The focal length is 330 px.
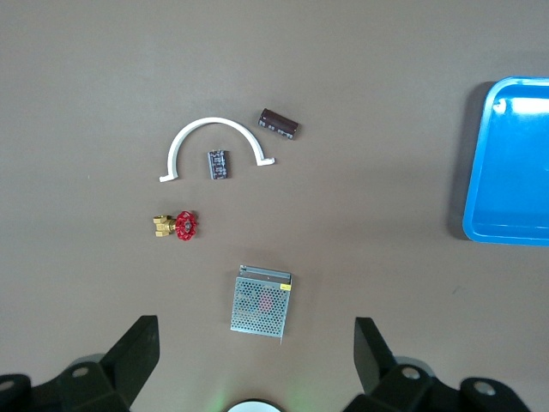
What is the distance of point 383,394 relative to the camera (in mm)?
92

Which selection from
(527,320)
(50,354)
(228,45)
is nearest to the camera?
(228,45)

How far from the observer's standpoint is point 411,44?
0.522m

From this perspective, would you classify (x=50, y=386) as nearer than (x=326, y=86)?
Yes

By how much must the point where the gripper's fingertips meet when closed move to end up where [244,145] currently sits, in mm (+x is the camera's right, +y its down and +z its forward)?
(-46, -173, 410)

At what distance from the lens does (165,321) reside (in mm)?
663

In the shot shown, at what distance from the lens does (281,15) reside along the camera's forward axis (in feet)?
1.718

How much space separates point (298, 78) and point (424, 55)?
0.203 metres

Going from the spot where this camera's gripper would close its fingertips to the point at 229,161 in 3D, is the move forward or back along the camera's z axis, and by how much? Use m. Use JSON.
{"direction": "forward", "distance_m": 0.418}

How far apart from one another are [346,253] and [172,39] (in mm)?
471

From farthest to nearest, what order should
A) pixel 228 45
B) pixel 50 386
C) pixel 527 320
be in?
pixel 527 320, pixel 228 45, pixel 50 386

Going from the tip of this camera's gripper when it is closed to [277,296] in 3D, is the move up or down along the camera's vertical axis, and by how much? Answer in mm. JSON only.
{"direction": "down", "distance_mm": 95}

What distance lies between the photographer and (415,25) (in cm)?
51.5

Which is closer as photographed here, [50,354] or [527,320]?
[527,320]

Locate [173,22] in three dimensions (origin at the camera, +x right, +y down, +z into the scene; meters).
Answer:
(-0.168, -0.303, 0.535)

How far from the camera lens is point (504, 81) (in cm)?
49.6

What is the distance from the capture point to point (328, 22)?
1.713 feet

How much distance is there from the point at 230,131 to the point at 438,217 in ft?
1.291

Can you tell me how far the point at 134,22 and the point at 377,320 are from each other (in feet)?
2.226

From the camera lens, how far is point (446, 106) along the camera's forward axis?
1.772 ft

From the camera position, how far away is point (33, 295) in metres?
0.667

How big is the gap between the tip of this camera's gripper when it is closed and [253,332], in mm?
492

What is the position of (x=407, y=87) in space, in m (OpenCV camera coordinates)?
(0.212, -0.199, 0.537)

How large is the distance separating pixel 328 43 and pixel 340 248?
0.347 m

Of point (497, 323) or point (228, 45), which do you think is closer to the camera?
point (228, 45)

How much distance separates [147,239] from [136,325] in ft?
1.710

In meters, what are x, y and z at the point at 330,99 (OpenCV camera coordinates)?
(0.088, -0.183, 0.548)
